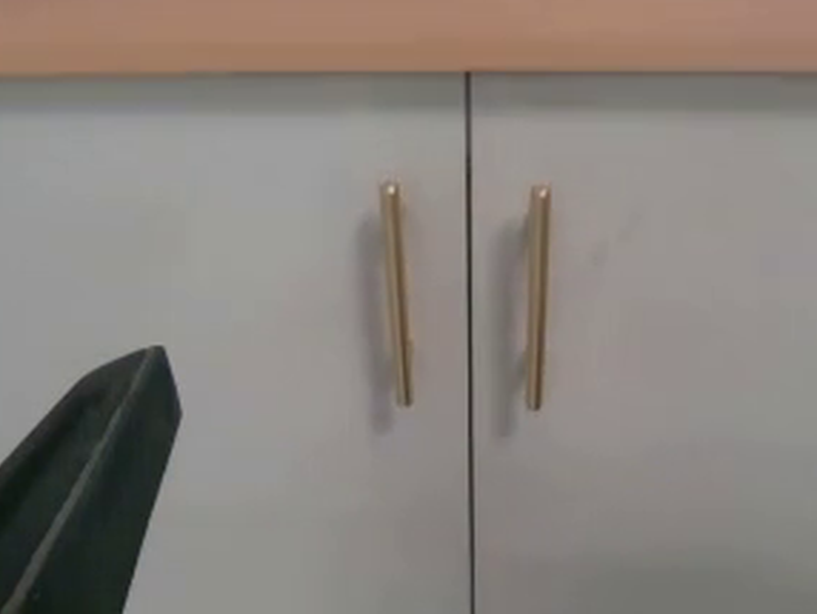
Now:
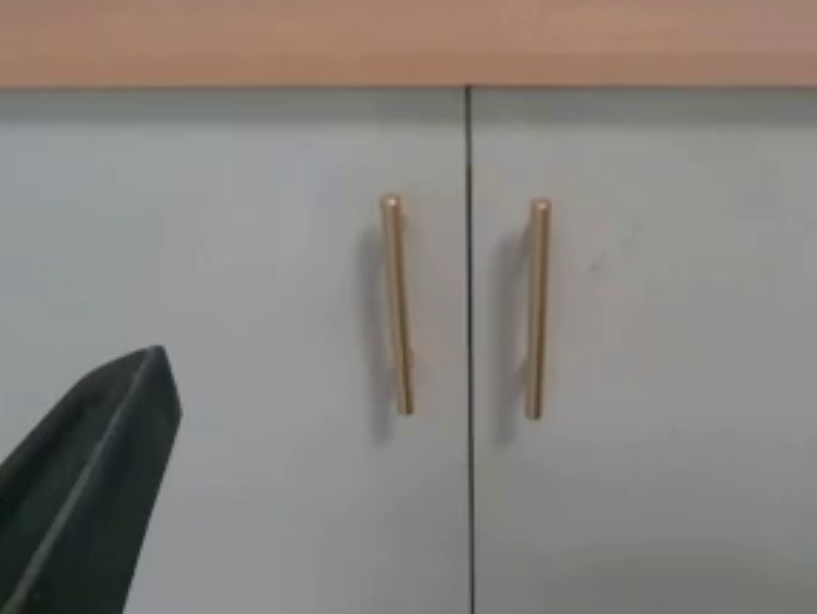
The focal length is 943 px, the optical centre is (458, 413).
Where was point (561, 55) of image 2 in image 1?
[561, 41]
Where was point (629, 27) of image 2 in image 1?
[630, 13]
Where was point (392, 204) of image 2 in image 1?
[391, 192]
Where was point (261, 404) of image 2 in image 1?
[259, 396]
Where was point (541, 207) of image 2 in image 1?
[541, 194]
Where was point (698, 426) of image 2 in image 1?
[699, 419]
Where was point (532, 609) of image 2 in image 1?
[532, 605]
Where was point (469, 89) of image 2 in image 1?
[469, 75]
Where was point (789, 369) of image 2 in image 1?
[791, 360]
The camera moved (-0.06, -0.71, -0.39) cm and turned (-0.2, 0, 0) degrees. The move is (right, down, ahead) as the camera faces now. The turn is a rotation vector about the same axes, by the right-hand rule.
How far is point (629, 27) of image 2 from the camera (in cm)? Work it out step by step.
Match in image 1: (630, 13)
Lens distortion: small
With the camera's turn undone = (630, 13) rotated by (0.2, 0, 0) degrees = (630, 9)
Parallax in y = 9 − 27 = -18 px
Pixels from centre = 9 − 413 = -404 px
Depth = (focal length × move down − pixels from centre × move ahead) ÷ parallax = (943 × (-0.71) − (-404) × (-0.39)) ÷ (-18) = (-669.53 − 157.56) ÷ (-18) = -827.09 ÷ (-18) = 45.9 cm
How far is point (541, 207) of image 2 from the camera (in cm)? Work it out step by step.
Match in image 1: (541, 194)
Lens distortion: small
With the camera's turn undone = (541, 194) rotated by (0.2, 0, 0) degrees = (541, 191)
Parallax in y = 191 − 207 = -16 px
Pixels from centre = 191 − 413 = -222 px
Depth = (focal length × move down − pixels from centre × move ahead) ÷ parallax = (943 × (-0.71) − (-222) × (-0.39)) ÷ (-16) = (-669.53 − 86.58) ÷ (-16) = -756.11 ÷ (-16) = 47.3 cm
